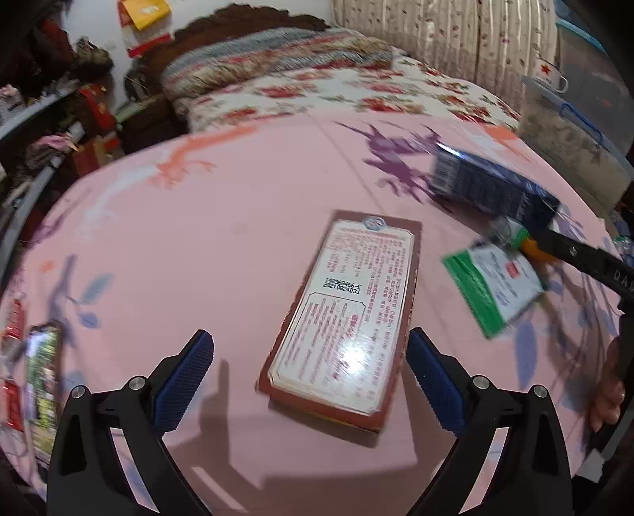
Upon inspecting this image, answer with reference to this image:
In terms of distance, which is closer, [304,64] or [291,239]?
[291,239]

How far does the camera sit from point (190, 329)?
0.137 m

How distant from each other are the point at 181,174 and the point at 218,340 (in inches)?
8.72

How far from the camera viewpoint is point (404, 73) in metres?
0.993

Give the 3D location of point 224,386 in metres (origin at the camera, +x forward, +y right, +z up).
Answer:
(0.117, -0.048, -0.067)

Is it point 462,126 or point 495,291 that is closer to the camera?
point 495,291

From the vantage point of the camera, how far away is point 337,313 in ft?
0.389

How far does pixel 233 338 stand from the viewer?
5.28 inches

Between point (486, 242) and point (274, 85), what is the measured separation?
101.9 centimetres

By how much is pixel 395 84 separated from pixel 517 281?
3.479ft

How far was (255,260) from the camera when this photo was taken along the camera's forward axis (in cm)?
16.7

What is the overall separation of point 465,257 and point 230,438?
0.643 feet

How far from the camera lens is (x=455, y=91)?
80.1 cm

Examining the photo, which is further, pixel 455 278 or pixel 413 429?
pixel 455 278

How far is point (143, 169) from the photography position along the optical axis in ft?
0.934

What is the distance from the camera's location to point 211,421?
0.105 meters

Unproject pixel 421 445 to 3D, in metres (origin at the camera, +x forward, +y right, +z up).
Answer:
(0.092, 0.059, -0.095)

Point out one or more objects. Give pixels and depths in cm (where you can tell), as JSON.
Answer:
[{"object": "floral quilt", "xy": [337, 91], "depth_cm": 69.0}, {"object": "pink sheet", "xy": [198, 238], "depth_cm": 18.3}, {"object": "flat red-brown box", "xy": [348, 314], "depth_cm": 11.7}, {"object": "phone", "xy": [40, 377]}, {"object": "carton", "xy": [491, 186], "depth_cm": 14.9}, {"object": "plastic storage bin", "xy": [575, 131]}]
